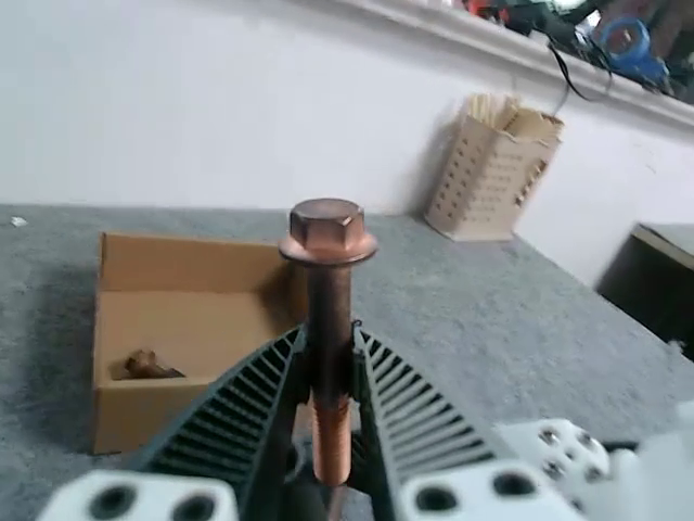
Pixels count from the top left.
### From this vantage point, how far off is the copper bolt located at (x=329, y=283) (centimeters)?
10.4 cm

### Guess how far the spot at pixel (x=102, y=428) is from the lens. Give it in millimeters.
250 mm

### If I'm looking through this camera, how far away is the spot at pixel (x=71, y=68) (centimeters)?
39.1 cm

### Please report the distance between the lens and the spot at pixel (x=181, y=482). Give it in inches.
3.0 in

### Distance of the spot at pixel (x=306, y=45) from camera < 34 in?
Yes

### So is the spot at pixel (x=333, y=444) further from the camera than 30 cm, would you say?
No

